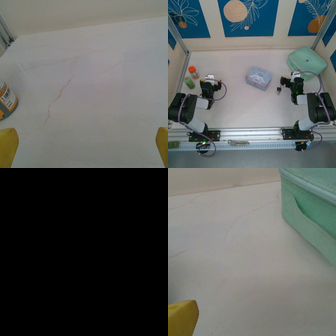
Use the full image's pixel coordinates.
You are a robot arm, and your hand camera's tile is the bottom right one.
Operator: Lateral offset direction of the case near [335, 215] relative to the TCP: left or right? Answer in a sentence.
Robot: I'd say right.
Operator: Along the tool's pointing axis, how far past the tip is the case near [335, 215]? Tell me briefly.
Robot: Close to 8.0 cm.
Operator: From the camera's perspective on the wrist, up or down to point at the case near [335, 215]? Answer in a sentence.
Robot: Shift up, then it points at the case near [335, 215].
